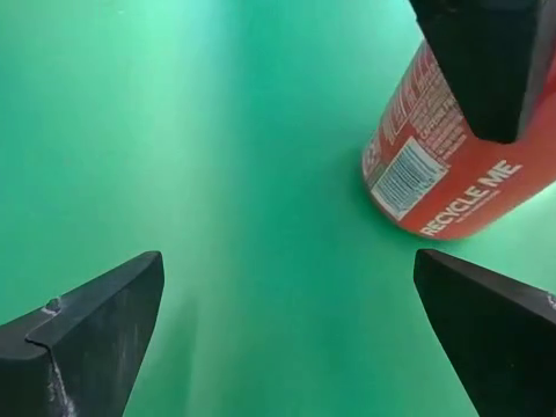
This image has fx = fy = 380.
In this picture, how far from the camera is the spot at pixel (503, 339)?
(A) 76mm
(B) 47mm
A

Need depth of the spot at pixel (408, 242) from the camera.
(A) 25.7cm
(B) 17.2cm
B

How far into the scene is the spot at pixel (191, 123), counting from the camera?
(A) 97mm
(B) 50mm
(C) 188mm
C

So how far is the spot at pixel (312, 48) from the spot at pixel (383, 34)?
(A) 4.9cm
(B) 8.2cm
A

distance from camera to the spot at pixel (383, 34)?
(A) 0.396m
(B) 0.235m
B

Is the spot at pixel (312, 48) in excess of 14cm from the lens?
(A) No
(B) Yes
B

